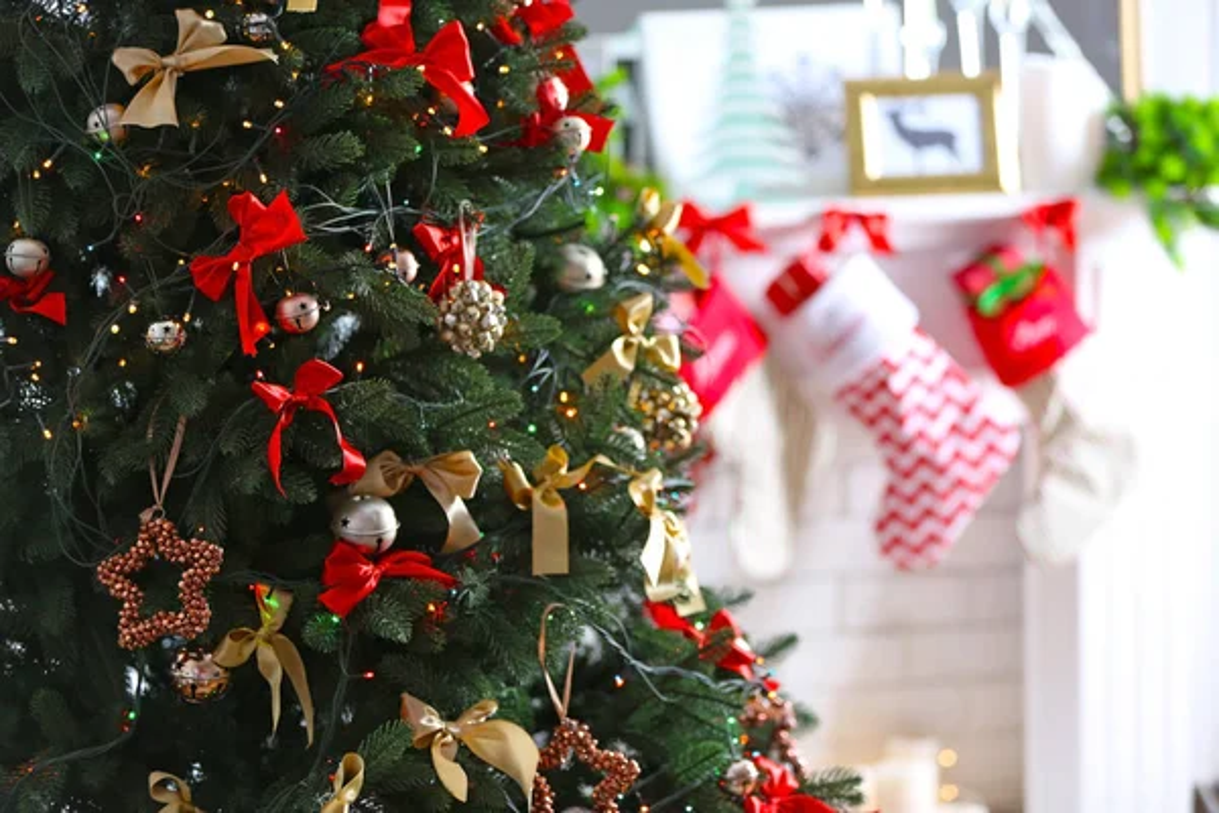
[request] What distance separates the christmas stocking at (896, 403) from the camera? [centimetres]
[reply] Estimated at 281 cm.
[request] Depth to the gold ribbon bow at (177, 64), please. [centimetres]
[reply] Approximately 163 cm.
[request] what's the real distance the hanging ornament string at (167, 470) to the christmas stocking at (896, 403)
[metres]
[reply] That's roughly 1.32 m.
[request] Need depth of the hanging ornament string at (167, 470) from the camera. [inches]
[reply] The camera is 65 in from the hanging ornament string at (167, 470).
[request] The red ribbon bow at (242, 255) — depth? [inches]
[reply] Estimated at 64 in.
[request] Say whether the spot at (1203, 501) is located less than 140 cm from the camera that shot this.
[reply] no
